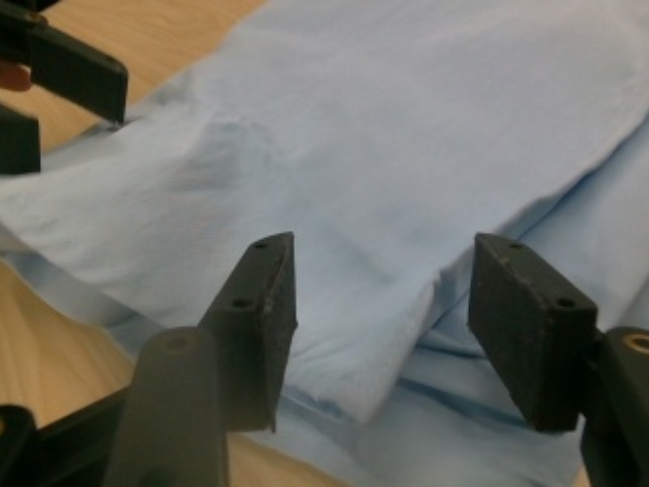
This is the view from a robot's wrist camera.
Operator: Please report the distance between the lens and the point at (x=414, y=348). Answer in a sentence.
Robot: The point at (x=414, y=348) is at a depth of 118 millimetres.
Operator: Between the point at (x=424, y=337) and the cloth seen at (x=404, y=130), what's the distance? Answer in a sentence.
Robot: Measured in 3D, the distance from the point at (x=424, y=337) to the cloth seen at (x=404, y=130) is 98 millimetres.
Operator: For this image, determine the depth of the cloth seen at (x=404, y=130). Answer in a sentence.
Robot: Judging by eye, the cloth seen at (x=404, y=130) is 183 millimetres from the camera.
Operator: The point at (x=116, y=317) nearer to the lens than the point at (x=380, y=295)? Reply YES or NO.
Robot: NO
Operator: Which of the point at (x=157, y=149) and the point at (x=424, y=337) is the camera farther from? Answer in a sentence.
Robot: When the point at (x=157, y=149) and the point at (x=424, y=337) are compared by camera distance, the farther is the point at (x=157, y=149).
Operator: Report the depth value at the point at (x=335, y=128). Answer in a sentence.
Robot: The z-distance from the camera to the point at (x=335, y=128) is 195 millimetres.
